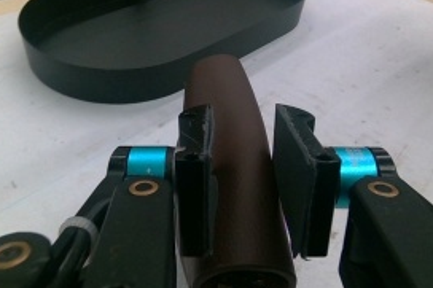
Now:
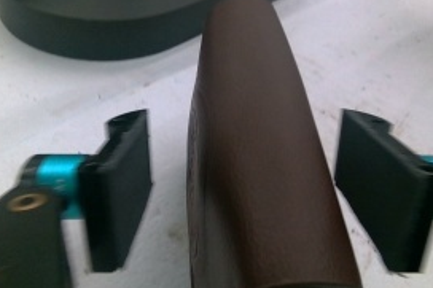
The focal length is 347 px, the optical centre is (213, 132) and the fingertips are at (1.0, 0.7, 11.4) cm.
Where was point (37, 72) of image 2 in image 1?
[63, 116]
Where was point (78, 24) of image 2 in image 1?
[98, 73]
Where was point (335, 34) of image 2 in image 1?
[336, 68]
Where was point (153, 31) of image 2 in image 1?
[165, 75]
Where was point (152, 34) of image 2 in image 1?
[164, 78]
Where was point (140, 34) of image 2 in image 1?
[155, 79]
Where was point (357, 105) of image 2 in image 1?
[357, 139]
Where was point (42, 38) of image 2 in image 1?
[67, 86]
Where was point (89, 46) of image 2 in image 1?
[109, 91]
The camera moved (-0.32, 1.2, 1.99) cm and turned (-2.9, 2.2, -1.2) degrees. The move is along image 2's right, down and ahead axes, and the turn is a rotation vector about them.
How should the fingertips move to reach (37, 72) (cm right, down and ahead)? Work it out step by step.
Match in image 1: (63, 116)
Lens distortion: small
With the camera's turn undone = (63, 116) rotated by (2.9, -2.2, 1.2) degrees = (47, 95)
Disparity in y = 95 − 72 = 23 px
Pixels from centre = 95 − 132 = -37 px
Depth = (focal length × move down − pixels from centre × move ahead) / disparity = (347 × 1.2 − (-37) × 1.99) / 23 = (416.4 − (-73.63)) / 23 = 490.03 / 23 = 21.3 cm
Right of the camera = (x − centre x) × depth / focal length = (37 − 213) × 21.3 / 347 = -10.8 cm
Down from the camera = (y − centre y) × depth / focal length = (72 − 132) × 21.3 / 347 = -3.7 cm
From the fingertips = (right, down, depth) − fingertips = (-10.8, -3.7, 21.3) − (1.0, 0.7, 11.4) = (-11.8, -4.4, 9.9) cm
Between the fingers? no
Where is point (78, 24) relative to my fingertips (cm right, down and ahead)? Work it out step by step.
Match in image 1: (98, 73)
Lens distortion: small
With the camera's turn undone = (98, 73) rotated by (2.9, -2.2, 1.2) degrees = (83, 51)
Disparity in y = 51 − 24 = 27 px
Pixels from centre = 51 − 132 = -81 px
Depth = (focal length × move down − pixels from centre × move ahead) / disparity = (347 × 1.2 − (-81) × 1.99) / 27 = (416.4 − (-161.19)) / 27 = 577.59 / 27 = 21.4 cm
Right of the camera = (x − centre x) × depth / focal length = (78 − 213) × 21.4 / 347 = -8.3 cm
Down from the camera = (y − centre y) × depth / focal length = (24 − 132) × 21.4 / 347 = -6.7 cm
From the fingertips = (right, down, depth) − fingertips = (-8.3, -6.7, 21.4) − (1.0, 0.7, 11.4) = (-9.3, -7.4, 10.0) cm
Between the fingers? no
